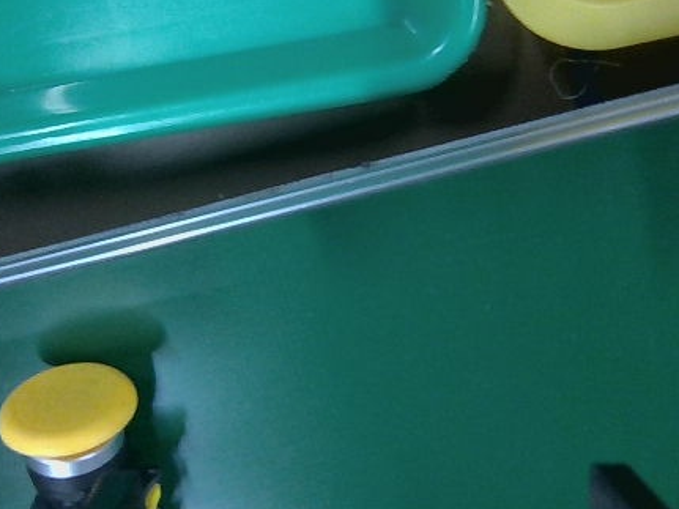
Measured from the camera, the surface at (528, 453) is 23.8 cm away.
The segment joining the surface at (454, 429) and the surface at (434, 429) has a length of 0.6 cm.
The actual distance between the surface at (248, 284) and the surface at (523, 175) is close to 8.5 cm.
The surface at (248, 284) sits 21.6 cm from the camera.
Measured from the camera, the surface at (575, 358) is 22.6 cm away.
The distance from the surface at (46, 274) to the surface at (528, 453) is 15.9 cm.
